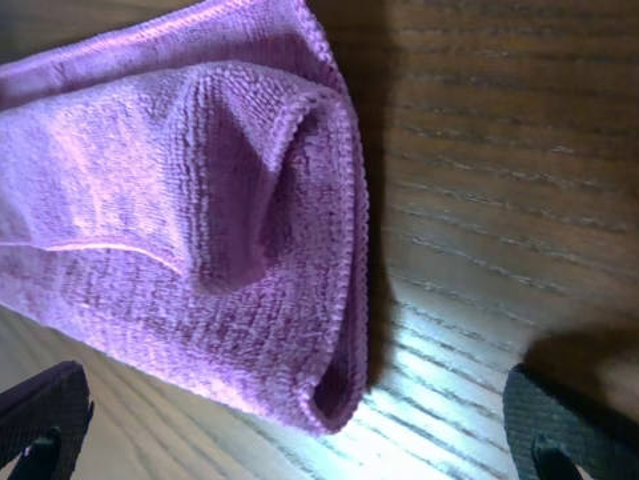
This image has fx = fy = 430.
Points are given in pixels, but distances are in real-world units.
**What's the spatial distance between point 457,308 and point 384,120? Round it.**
5 cm

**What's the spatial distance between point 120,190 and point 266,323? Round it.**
7 cm

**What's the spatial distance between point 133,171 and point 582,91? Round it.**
12 cm

